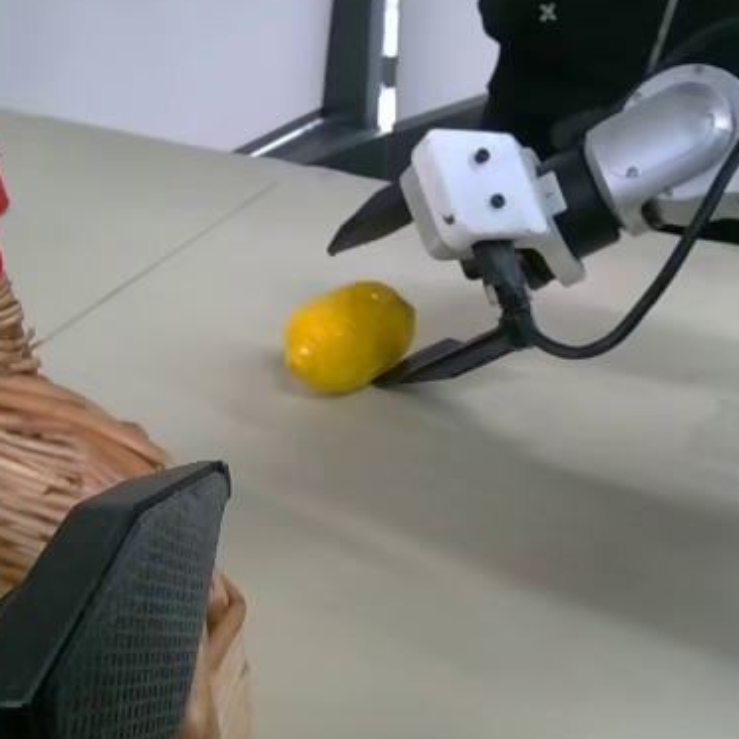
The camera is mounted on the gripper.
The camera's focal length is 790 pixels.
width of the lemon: 0.05m
